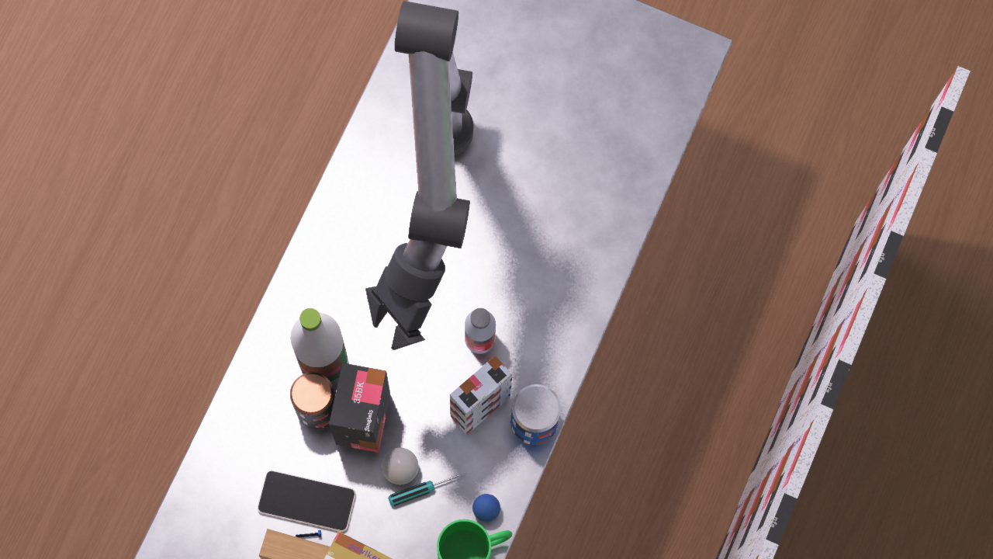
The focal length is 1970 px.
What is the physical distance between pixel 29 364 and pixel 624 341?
1.130 metres

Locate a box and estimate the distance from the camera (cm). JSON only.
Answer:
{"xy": [480, 394], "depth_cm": 290.7}

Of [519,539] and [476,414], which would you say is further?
[519,539]

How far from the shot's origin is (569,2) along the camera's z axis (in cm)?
325.3

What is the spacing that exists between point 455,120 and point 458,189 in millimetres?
136

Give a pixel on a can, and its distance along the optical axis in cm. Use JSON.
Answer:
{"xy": [313, 400], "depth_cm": 294.8}

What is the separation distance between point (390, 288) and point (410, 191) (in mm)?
538

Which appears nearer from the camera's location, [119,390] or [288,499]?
[288,499]

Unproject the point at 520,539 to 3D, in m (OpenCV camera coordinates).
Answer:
(0.044, 0.483, 3.656)

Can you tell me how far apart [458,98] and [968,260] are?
130.7 centimetres

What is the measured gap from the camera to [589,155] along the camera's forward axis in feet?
10.445

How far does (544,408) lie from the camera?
116.60 inches

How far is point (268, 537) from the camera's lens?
2955 mm

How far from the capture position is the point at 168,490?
303.1 centimetres

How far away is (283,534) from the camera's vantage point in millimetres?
2956

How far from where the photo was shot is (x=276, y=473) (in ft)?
9.948

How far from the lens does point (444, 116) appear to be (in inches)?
99.79

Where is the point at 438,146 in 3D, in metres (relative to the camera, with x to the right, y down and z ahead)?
(-0.075, -0.172, 2.544)

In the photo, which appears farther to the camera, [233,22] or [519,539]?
[233,22]
